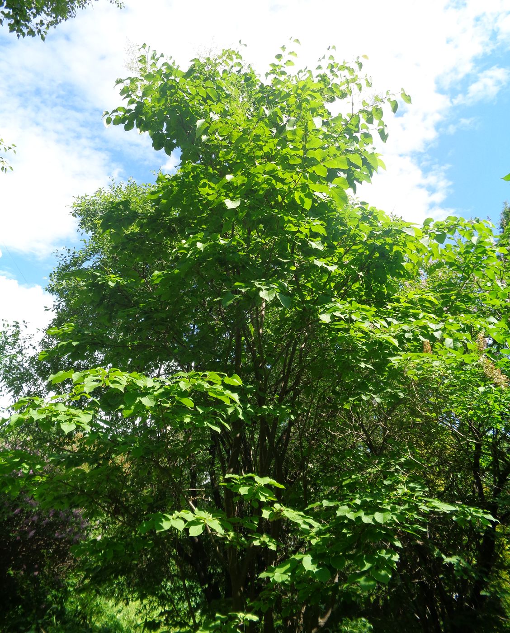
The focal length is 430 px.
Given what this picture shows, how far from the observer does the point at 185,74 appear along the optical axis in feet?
14.0

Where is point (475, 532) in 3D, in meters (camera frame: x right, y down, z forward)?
(2.33, 2.28, 4.55)

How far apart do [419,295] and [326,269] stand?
89 centimetres

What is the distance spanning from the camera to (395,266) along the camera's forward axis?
365cm

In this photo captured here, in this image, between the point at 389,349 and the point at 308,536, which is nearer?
the point at 308,536

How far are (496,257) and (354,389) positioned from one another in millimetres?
1899

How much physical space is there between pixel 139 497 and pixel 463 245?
4155mm

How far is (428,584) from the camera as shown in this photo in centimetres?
478

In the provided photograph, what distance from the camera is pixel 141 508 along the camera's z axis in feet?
14.1

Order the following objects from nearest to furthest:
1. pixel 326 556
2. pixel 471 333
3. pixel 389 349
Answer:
pixel 326 556, pixel 389 349, pixel 471 333

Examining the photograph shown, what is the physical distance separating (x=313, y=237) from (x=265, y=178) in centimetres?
95

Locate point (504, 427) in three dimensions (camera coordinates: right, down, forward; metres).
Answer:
(2.34, 1.04, 4.05)

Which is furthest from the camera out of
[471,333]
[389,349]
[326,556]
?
[471,333]

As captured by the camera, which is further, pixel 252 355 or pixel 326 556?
pixel 252 355

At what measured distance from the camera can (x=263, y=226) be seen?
12.9ft

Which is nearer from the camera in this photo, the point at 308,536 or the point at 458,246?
the point at 308,536

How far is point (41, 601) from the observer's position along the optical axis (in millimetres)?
8586

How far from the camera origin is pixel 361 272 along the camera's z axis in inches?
157

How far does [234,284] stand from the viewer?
10.0 ft

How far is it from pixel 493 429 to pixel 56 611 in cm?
881

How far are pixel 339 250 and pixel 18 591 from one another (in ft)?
30.5

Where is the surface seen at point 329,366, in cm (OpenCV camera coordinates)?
(71, 48, 411)

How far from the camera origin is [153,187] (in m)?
4.74
